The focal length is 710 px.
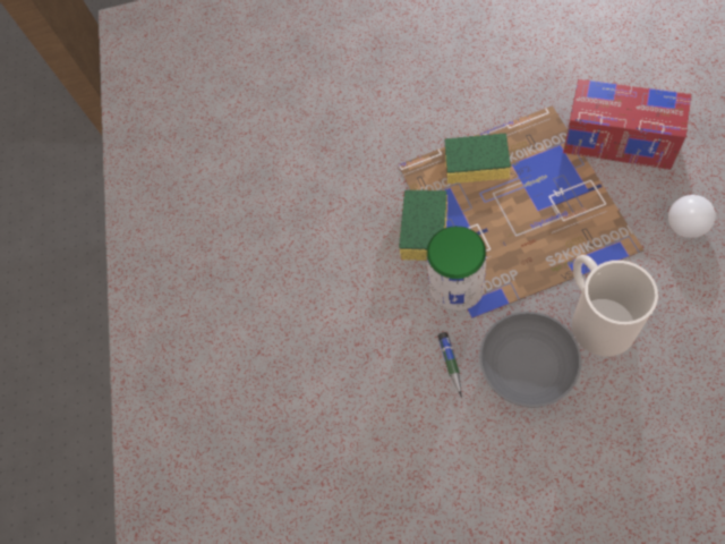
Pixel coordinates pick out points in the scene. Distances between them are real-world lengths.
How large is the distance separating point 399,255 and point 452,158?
0.162 metres

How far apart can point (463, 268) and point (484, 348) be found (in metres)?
0.114

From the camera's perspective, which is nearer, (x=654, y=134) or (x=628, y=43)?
(x=654, y=134)

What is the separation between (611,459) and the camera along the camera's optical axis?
2.808ft

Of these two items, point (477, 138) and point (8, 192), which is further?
point (8, 192)

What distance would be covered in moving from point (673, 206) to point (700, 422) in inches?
11.08

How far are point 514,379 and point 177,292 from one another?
49.1cm

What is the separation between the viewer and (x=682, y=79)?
1.077 metres

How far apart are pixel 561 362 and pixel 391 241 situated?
0.288 meters

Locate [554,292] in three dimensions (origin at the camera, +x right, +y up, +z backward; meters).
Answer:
(0.258, -0.028, -0.956)

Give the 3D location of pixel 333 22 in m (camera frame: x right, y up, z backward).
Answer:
(-0.050, 0.428, -1.218)

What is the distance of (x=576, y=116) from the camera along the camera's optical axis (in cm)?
97.5

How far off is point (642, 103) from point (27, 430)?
165.1 centimetres

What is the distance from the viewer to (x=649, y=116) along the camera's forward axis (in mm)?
960

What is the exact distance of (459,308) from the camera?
3.115ft

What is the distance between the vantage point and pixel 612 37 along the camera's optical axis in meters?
1.128

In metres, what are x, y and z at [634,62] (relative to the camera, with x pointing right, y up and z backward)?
(0.422, 0.324, -1.101)

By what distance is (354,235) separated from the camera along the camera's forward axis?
103.4cm

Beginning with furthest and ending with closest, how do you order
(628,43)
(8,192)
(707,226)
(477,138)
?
1. (8,192)
2. (628,43)
3. (477,138)
4. (707,226)

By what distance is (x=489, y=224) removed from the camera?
1.010m

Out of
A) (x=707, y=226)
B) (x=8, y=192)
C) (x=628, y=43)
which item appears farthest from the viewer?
(x=8, y=192)

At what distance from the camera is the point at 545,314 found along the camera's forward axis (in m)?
0.905
